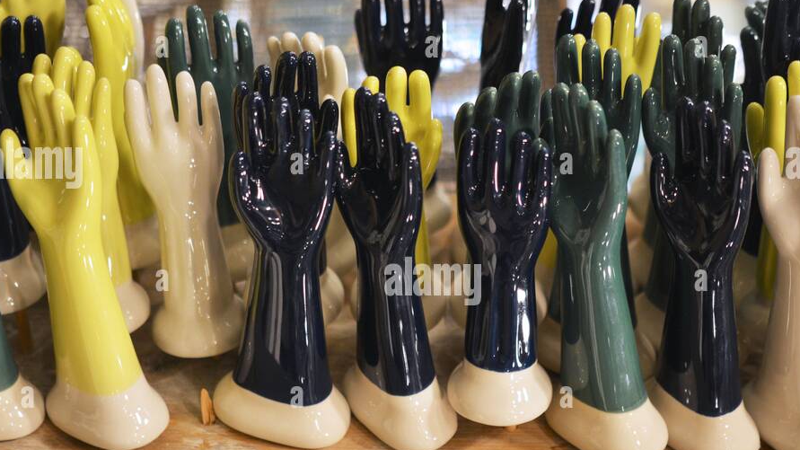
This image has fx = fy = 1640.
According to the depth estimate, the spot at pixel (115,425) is 115 cm from the camera.
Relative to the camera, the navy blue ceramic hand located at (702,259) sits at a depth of 110 cm.
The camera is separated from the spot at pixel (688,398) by 115 cm.
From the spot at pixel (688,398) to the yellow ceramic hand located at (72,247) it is 44 cm.
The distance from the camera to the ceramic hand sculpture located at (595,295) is 112 cm.
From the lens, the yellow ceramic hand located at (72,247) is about 111 cm away.
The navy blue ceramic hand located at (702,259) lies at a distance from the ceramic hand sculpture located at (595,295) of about 8 cm.
